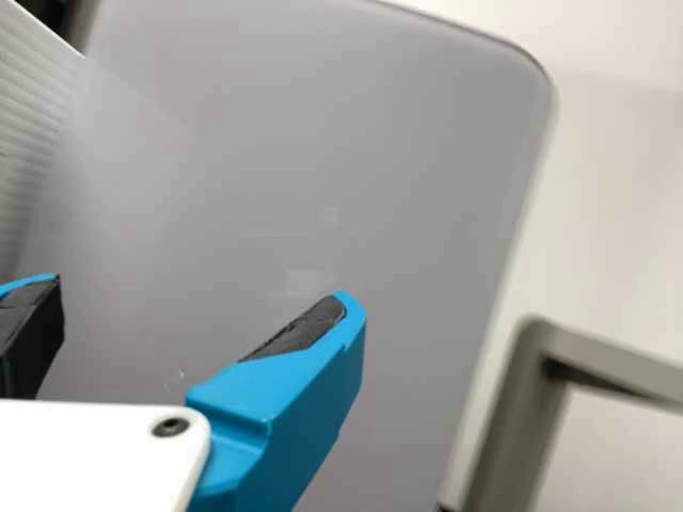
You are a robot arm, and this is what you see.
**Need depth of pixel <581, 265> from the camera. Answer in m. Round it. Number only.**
0.52

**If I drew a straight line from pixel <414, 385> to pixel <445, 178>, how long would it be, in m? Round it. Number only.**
0.12

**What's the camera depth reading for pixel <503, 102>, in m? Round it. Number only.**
0.28

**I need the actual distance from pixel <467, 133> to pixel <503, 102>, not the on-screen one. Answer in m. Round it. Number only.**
0.03

